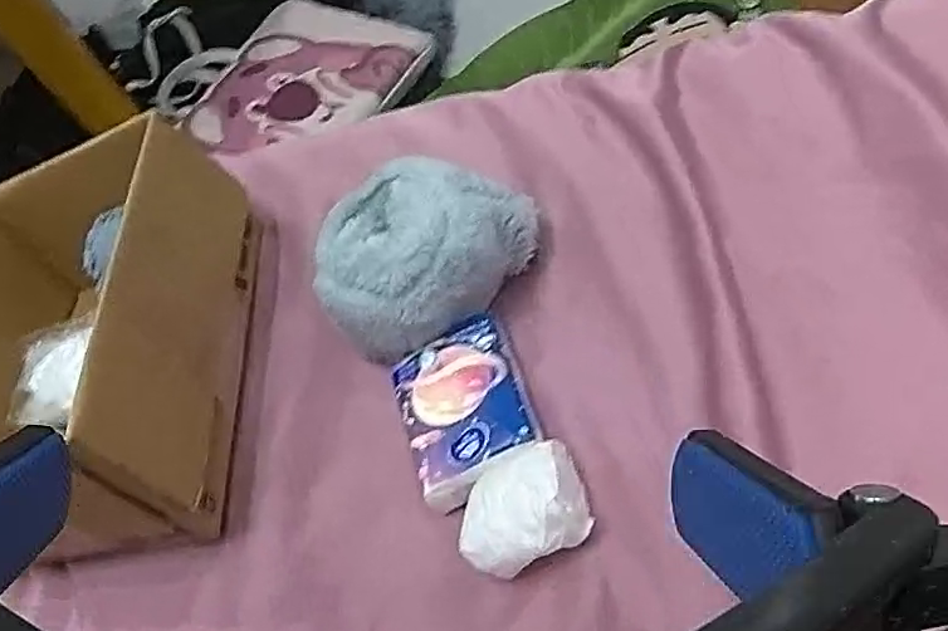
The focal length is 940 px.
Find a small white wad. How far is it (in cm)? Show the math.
Location: (524, 504)
Edge pixels: (457, 540), (580, 479)
Size in pixels = sqrt((580 - 457)^2 + (540 - 479)^2) = 137 px
Physical size: about 5.1 cm
Depth = focal length * physical size / size in pixels = 940 * 5.1 / 137 = 35.0 cm
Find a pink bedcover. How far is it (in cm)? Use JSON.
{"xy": [905, 235], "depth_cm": 32.3}
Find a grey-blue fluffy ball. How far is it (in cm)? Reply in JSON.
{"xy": [421, 265], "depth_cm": 38.3}
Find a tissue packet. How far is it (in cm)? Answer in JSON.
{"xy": [463, 409], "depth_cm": 37.3}
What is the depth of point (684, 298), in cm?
36.4
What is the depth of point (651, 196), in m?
0.40
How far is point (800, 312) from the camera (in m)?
0.33
